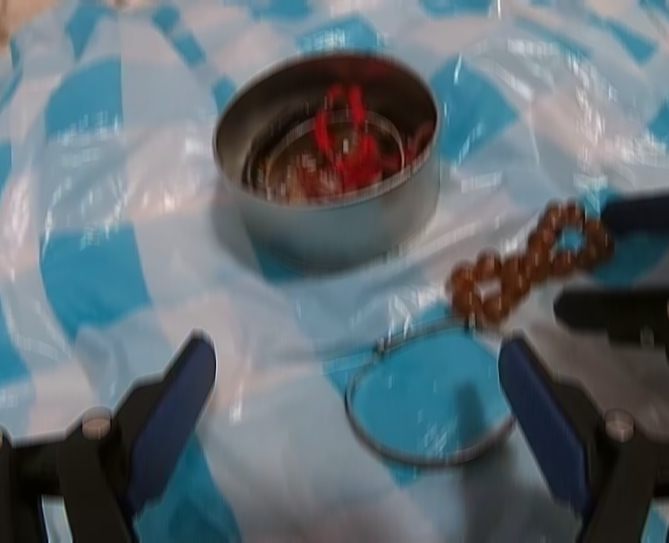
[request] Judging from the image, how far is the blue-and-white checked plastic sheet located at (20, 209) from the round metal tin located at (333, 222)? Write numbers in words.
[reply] seventeen centimetres
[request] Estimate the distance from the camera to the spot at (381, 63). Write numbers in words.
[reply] eighteen centimetres
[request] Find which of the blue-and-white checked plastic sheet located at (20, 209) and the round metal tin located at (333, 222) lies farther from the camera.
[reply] the blue-and-white checked plastic sheet
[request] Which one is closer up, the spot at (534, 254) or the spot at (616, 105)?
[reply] the spot at (534, 254)
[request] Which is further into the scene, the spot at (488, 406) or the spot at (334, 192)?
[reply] the spot at (334, 192)
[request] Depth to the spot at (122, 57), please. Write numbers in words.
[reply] twenty-one centimetres
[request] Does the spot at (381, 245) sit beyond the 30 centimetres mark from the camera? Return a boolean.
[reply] false
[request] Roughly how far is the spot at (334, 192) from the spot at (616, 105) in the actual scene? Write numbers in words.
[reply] eighteen centimetres
